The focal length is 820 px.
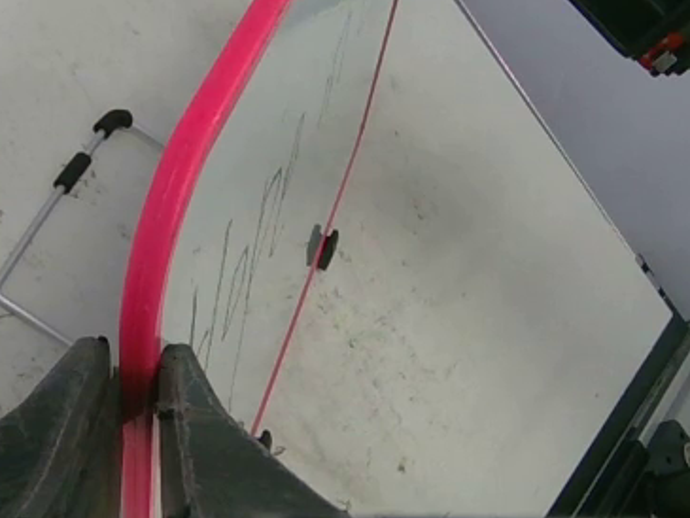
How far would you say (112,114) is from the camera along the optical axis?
18.45 inches

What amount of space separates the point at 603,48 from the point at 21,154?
24.70 inches

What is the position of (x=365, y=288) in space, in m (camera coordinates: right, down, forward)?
(0.011, 0.020, 0.568)

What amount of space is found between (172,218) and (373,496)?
406 mm

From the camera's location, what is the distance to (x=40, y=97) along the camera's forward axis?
0.44 meters

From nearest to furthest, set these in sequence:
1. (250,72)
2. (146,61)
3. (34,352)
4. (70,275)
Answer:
(250,72)
(34,352)
(70,275)
(146,61)

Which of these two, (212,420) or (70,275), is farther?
(70,275)

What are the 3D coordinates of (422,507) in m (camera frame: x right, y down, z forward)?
(0.044, 0.152, 0.521)

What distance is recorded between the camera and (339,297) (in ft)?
1.79

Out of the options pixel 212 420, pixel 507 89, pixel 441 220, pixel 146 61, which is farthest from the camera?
pixel 507 89

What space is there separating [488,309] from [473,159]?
14.2 cm

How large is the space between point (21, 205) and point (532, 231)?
46.9cm

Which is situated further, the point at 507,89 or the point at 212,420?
the point at 507,89

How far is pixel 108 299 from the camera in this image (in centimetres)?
41.8

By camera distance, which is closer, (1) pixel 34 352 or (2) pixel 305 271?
(1) pixel 34 352

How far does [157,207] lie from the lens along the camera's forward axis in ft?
0.39

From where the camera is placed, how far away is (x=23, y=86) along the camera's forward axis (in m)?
0.43

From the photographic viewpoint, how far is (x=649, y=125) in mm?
869

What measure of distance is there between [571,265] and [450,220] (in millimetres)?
155

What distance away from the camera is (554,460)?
0.63 meters

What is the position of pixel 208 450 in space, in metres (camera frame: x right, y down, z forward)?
(-0.015, 0.022, 0.091)

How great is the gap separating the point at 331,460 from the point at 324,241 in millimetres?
148

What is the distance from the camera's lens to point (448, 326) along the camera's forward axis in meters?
0.61
